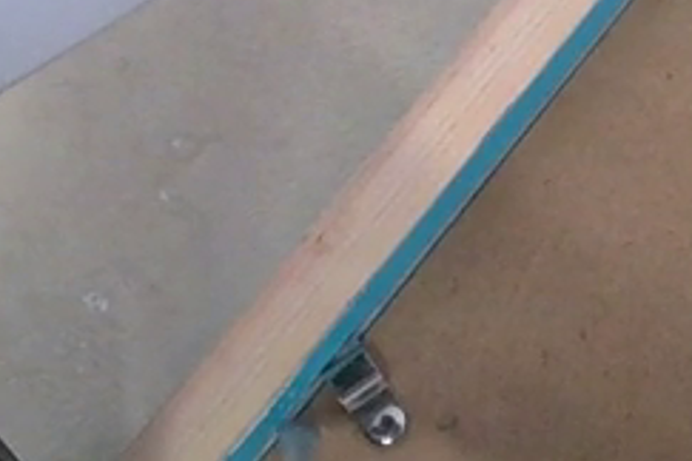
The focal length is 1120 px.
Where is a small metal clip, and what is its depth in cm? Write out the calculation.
Location: (357, 382)
Edge pixels: (340, 357), (397, 442)
Span in the image = sqrt((397 - 340)**2 + (442 - 357)**2) = 102 px
Actual span ~ 1.6 cm
Depth = focal length * actual span / span in the image = 1120 * 1.6 / 102 = 17.6 cm
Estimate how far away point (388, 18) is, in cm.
22.0
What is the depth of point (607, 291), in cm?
17.0
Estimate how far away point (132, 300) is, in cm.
20.9
